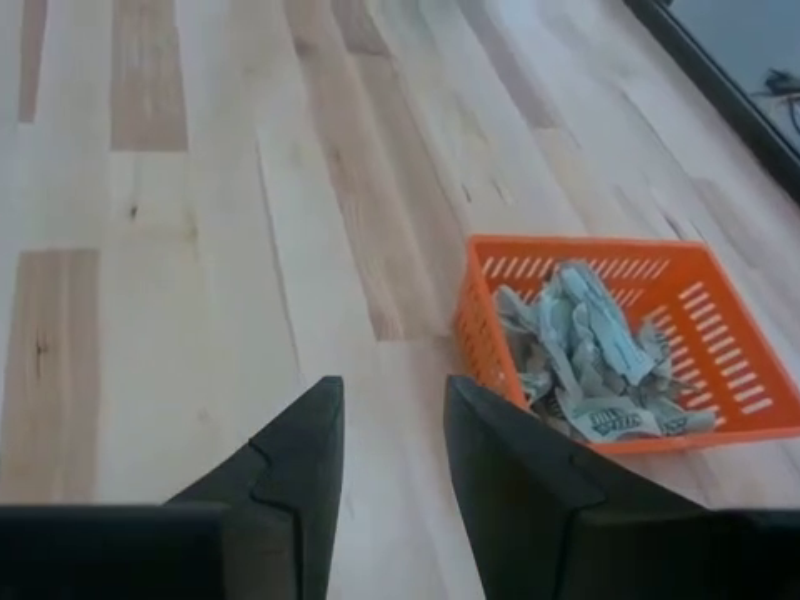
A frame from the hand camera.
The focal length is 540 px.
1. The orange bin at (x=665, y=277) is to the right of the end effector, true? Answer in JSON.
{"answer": true}
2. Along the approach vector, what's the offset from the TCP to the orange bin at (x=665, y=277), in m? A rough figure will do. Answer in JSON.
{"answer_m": 0.21}
